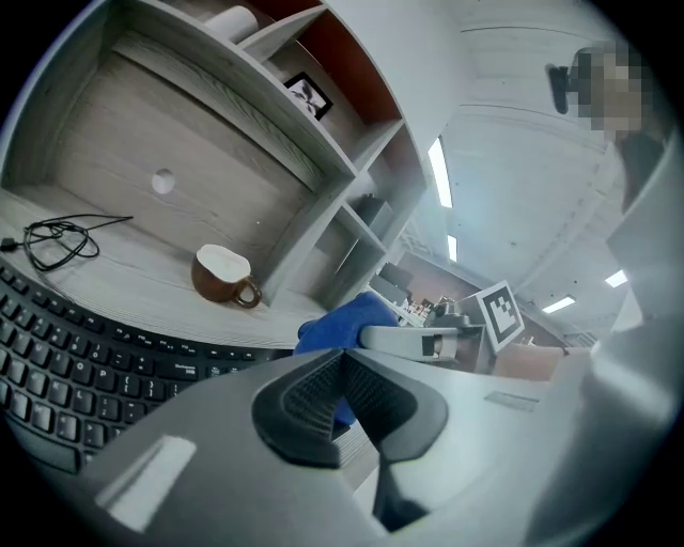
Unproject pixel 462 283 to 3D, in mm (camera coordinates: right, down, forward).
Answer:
(3996, 423, 4608)

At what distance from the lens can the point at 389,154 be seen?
44.6 centimetres

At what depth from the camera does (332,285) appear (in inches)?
23.37

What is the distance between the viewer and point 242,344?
0.634 ft

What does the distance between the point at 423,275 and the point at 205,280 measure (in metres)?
6.09

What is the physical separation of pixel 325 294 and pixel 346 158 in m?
0.45

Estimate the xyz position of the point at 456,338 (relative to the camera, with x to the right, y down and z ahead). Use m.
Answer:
(0.120, 0.070, 0.140)

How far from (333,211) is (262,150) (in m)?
0.22

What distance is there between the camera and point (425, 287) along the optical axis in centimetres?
518.3

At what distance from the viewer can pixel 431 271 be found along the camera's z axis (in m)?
5.31

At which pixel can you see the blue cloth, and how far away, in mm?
(342, 321), 169 mm

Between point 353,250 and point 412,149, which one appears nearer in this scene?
point 412,149

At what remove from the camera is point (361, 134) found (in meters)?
0.38

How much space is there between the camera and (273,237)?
15.65 inches

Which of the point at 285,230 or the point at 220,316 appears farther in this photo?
the point at 285,230

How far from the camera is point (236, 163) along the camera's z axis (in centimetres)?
26.8

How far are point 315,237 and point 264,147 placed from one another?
22.8 cm

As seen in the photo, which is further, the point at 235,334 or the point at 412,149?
the point at 412,149
